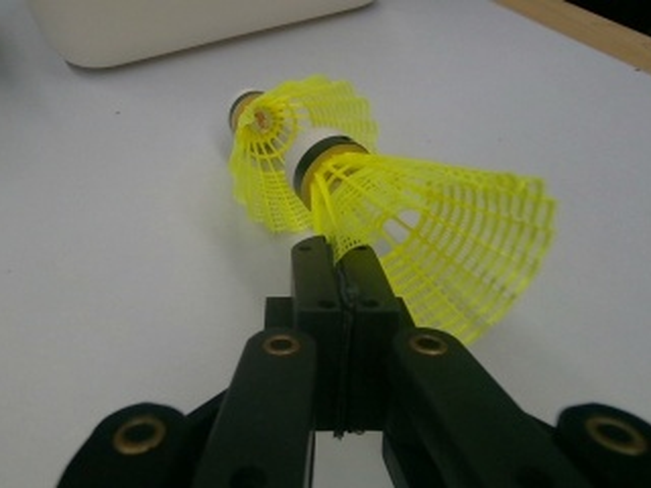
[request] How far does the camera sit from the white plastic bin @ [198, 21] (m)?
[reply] About 0.268 metres
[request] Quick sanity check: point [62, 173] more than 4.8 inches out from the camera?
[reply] Yes
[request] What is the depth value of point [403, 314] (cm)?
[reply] About 8.6 centimetres
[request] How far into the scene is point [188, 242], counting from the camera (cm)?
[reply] About 18.6 centimetres
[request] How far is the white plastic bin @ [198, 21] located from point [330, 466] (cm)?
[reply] About 25.8 centimetres
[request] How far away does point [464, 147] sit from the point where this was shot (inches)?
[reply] About 9.3 inches
